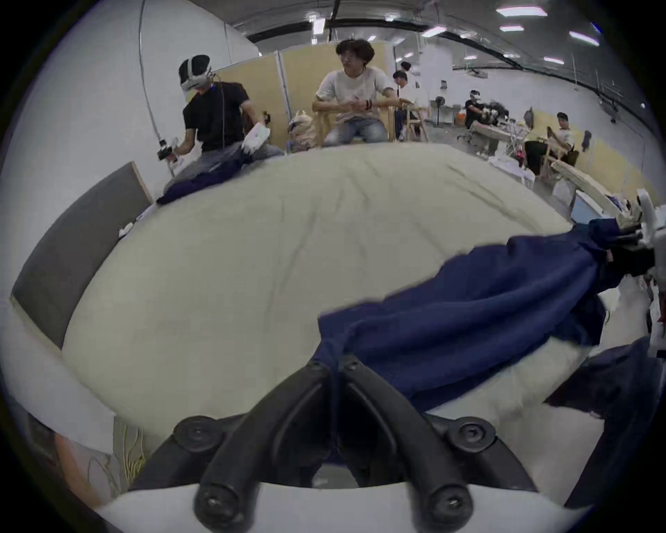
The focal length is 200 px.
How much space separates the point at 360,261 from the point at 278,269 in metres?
0.130

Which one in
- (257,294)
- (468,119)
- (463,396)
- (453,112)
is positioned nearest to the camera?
(463,396)

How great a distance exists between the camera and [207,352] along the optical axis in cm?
21.7

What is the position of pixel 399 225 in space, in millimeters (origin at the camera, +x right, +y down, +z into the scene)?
(126, -80, 353)

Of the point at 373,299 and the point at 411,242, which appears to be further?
the point at 411,242

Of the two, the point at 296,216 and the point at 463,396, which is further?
the point at 296,216

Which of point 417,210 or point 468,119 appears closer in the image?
point 417,210

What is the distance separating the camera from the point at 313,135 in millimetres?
1506

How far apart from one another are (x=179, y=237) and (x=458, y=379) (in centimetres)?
68.7

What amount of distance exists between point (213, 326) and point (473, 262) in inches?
15.31

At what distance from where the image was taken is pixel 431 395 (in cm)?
14.0

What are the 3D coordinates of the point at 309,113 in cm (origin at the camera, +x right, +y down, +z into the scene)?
(-23.2, -150.1, 153.4)

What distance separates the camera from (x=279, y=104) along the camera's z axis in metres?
1.423

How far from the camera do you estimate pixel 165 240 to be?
0.483 metres

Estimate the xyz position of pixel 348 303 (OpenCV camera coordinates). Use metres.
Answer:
(0.020, 0.046, 0.249)

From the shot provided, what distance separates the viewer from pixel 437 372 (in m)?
0.142

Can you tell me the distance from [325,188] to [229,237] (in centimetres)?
28.3

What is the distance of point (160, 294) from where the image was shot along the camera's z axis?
31.0 centimetres

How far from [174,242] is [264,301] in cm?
43.4

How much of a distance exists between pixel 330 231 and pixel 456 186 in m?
0.406

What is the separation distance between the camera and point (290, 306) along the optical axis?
0.840ft

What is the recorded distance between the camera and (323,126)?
1237mm

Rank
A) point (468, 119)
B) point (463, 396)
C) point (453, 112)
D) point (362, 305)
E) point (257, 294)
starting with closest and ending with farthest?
point (463, 396) < point (362, 305) < point (257, 294) < point (468, 119) < point (453, 112)
